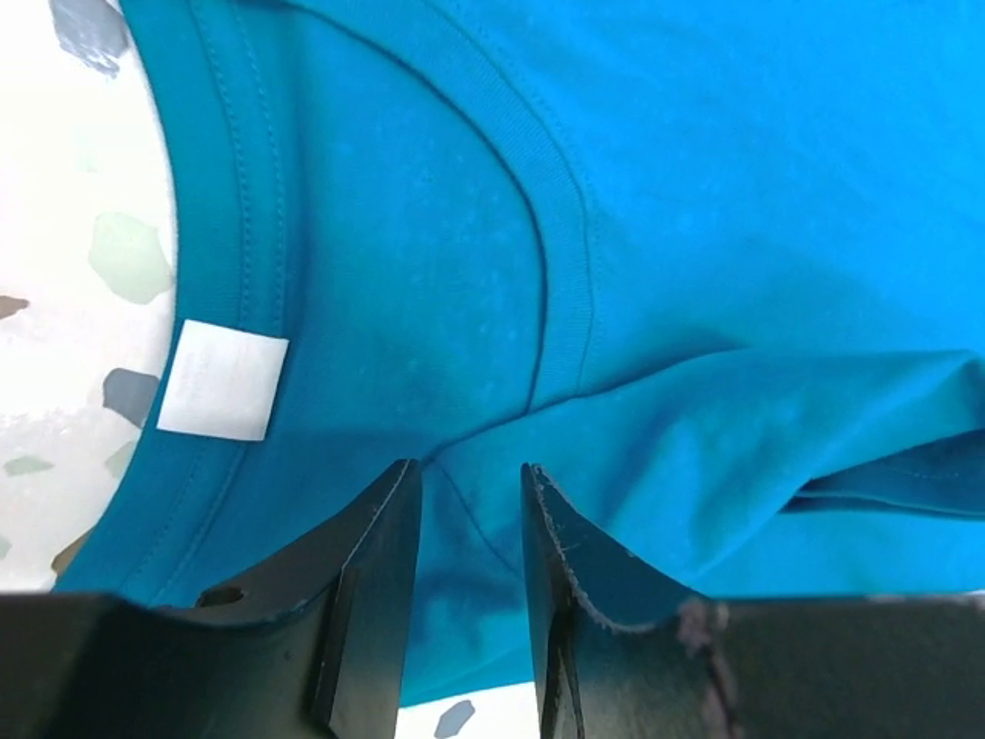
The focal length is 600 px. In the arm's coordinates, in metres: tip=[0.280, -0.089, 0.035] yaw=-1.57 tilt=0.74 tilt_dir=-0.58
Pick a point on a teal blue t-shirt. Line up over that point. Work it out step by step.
Teal blue t-shirt: at (651, 250)
Where the gripper would land: (431, 440)
Error right in the image ≈ 0.075 m
Error up in the image ≈ 0.052 m
Image right, in the arm's axes = (cos(yaw), sin(yaw)) = (cos(-1.57), sin(-1.57)) = (0.001, -1.000)
Image up, in the arm's axes = (-sin(yaw), cos(yaw)) = (1.000, 0.001)
Move = error right × image right + error up × image up = 0.075 × (0.001, -1.000) + 0.052 × (1.000, 0.001) = (0.052, -0.075) m
Target = tip + move = (0.280, -0.089) + (0.052, -0.075) = (0.332, -0.164) m
Length of the move = √(0.052² + (-0.075)²) = 0.091 m
Lined up before the move (within 0.02 m)? 0.091 ≥ 0.02, so no
